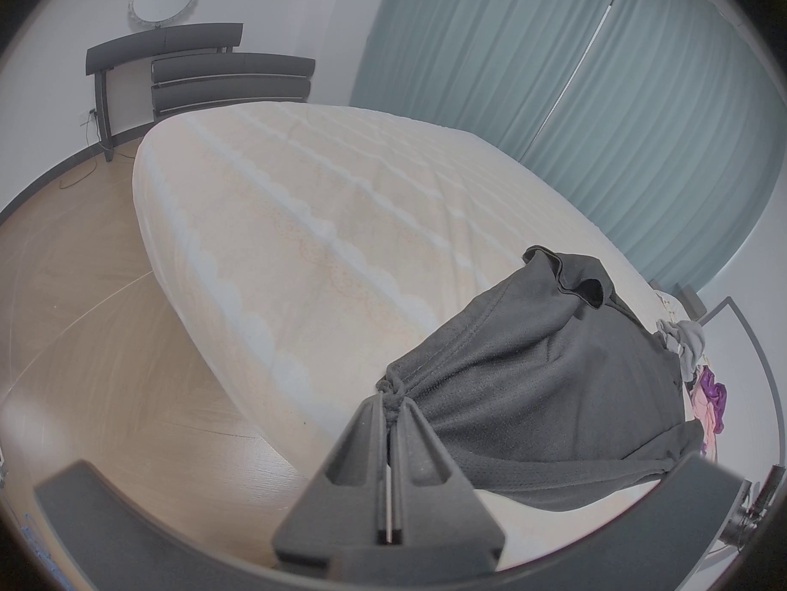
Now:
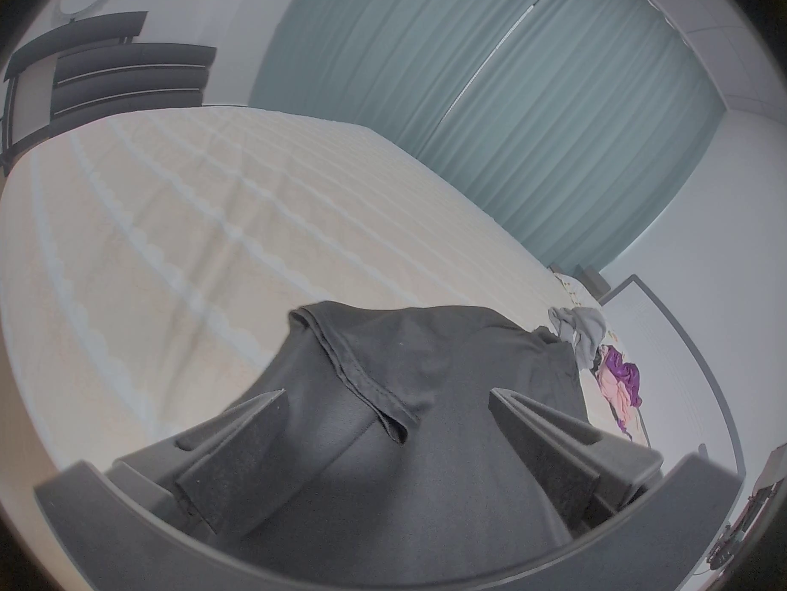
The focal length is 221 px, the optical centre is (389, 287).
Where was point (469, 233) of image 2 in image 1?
[589, 240]
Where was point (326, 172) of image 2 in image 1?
[480, 173]
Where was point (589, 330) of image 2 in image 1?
[692, 343]
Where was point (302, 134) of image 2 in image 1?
[440, 139]
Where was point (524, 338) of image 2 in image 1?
[647, 338]
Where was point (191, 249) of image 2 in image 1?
[436, 218]
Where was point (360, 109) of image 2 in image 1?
[460, 116]
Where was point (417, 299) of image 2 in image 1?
hidden
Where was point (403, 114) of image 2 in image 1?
[503, 121]
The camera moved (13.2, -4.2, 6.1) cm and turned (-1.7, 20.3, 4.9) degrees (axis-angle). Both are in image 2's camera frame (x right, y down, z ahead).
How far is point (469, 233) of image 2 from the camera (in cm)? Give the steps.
Same point in image 1: (589, 240)
Lens distortion: too large to triangulate
Depth by eye ≈ 60.4 cm
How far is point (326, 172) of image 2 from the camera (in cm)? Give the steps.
Same point in image 1: (480, 173)
Lens distortion: too large to triangulate
Depth by eye ≈ 37.5 cm
